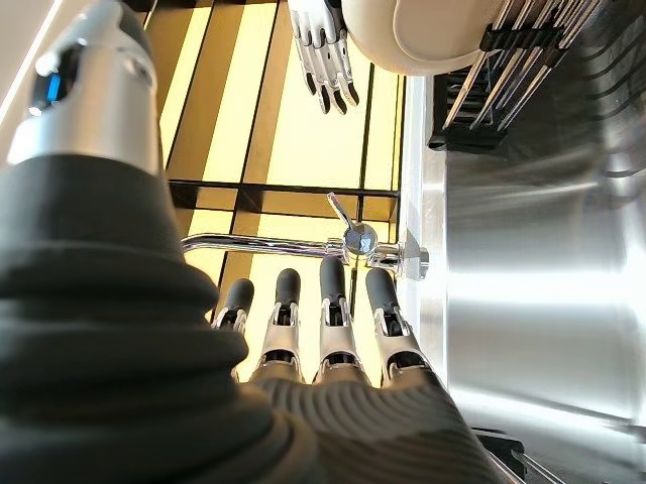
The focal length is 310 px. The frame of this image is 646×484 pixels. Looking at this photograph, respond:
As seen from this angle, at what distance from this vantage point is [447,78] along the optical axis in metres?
0.366

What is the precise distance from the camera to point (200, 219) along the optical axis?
0.651 m

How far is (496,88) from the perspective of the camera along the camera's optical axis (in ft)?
1.039

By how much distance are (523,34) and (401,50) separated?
94mm

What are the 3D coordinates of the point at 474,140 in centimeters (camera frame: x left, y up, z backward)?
(-21.1, 10.1, -38.6)

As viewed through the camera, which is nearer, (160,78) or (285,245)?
(285,245)

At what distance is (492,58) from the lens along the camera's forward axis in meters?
0.288

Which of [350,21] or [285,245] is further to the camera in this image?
[285,245]

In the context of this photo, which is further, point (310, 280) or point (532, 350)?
point (310, 280)

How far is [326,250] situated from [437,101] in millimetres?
234

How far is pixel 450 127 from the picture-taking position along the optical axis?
379 mm

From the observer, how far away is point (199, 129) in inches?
26.43

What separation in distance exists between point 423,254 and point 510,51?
7.86 inches

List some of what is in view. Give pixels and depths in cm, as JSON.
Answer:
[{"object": "tap", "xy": [353, 240], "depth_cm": 38.6}]

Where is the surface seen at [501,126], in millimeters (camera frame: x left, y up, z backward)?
(-231, 112, -367)

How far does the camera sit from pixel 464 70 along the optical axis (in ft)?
1.098

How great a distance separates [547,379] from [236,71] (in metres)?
0.784

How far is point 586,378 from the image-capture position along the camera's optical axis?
0.255 m
